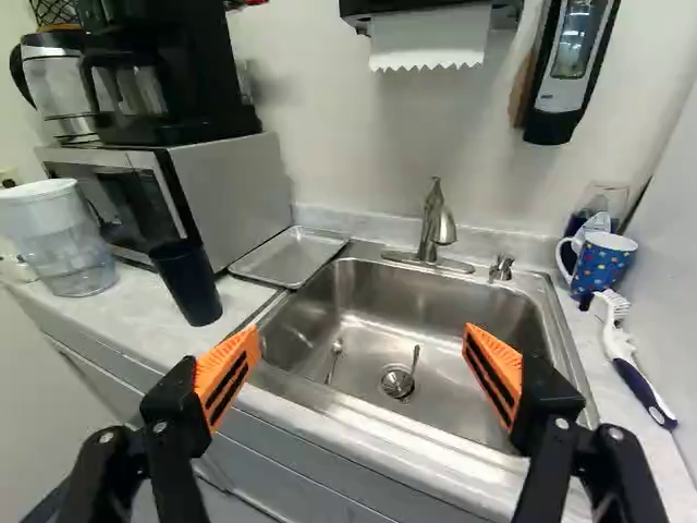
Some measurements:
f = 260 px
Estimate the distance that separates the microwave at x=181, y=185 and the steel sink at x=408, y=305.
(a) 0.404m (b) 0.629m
b
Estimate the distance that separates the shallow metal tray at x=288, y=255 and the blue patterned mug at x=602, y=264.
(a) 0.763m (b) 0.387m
a
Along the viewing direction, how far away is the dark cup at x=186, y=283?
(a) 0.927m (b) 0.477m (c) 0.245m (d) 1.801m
b
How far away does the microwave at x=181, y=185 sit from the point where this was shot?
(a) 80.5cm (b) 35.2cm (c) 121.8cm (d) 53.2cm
d
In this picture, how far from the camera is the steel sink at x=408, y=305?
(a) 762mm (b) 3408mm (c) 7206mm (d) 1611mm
a
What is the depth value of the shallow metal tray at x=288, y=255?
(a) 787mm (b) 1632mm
a
